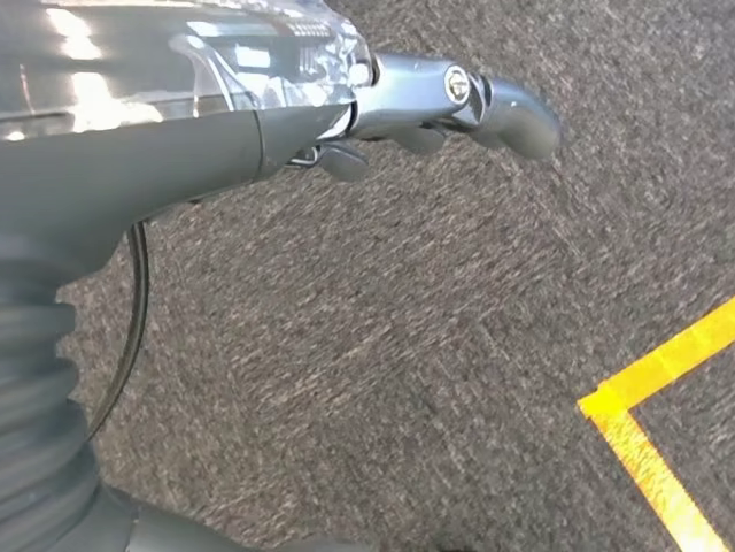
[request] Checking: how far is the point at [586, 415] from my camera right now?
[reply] 25.5 in
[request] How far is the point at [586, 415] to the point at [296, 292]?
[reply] 17.3 in
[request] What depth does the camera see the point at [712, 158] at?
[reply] 27.2 in
